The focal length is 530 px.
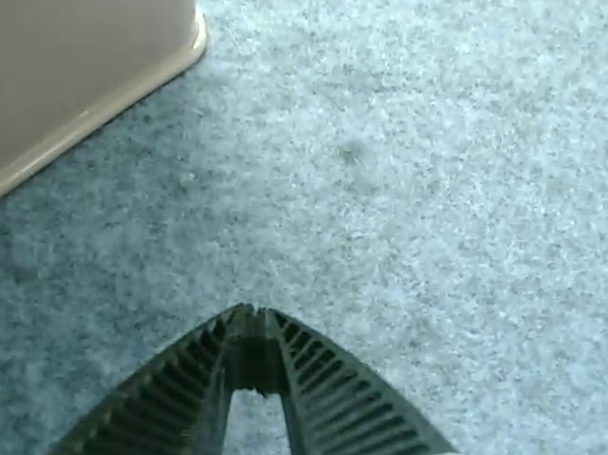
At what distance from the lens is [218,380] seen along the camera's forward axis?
104mm

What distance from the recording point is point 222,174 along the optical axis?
170mm

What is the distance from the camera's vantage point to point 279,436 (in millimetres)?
151

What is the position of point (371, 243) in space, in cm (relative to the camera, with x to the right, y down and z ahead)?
(2.2, 0.5, 17.4)

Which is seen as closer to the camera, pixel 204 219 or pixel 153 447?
pixel 153 447

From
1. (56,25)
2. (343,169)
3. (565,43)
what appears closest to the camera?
(56,25)

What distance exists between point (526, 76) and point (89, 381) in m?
0.188

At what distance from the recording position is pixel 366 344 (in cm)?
16.4

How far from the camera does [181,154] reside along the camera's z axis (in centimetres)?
16.9

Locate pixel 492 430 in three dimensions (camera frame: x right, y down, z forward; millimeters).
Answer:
(57, 62, 165)

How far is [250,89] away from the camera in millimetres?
180

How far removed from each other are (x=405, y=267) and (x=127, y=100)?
0.346 ft

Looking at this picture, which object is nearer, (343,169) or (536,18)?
(343,169)

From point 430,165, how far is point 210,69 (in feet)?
0.273

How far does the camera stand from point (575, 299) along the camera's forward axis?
0.603ft

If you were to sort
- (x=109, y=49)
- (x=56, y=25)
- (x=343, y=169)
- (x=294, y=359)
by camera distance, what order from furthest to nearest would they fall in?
(x=343, y=169) > (x=109, y=49) > (x=56, y=25) > (x=294, y=359)

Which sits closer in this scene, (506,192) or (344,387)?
(344,387)

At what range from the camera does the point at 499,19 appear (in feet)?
0.699

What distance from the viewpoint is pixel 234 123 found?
175 mm

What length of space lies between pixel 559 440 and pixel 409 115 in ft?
0.383

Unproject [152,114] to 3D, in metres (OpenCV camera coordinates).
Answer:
(-0.049, -0.037, 0.170)

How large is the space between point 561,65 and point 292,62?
0.111 metres

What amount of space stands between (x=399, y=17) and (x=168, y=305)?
5.41 inches
